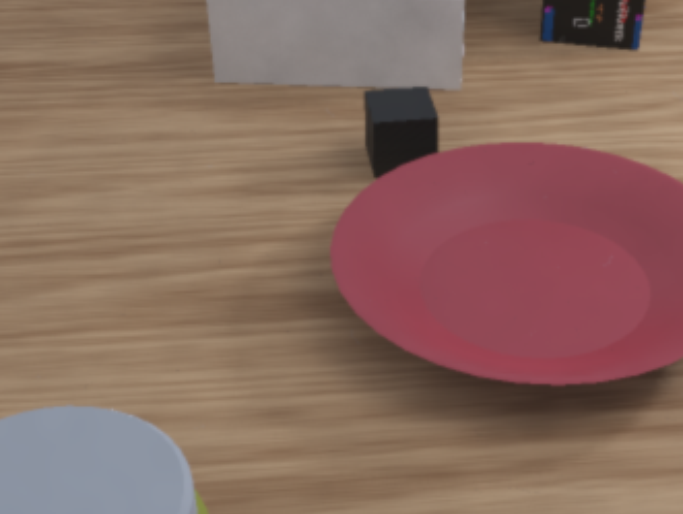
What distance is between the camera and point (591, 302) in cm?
57.9

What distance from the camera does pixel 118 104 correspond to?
29.52 inches

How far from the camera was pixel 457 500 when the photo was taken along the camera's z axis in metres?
0.487

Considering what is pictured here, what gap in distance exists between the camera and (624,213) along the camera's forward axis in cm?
62.5

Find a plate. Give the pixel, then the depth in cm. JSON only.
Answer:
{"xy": [539, 263], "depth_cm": 60.5}

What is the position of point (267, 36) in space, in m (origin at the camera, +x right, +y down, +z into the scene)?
(-0.042, -0.127, 0.746)

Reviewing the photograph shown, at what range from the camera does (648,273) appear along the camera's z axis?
1.950ft

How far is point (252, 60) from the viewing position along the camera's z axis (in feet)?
2.482

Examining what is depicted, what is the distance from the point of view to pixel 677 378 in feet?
1.771

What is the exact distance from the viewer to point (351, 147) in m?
0.704

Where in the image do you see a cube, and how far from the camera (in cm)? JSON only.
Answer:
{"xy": [399, 126], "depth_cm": 66.1}
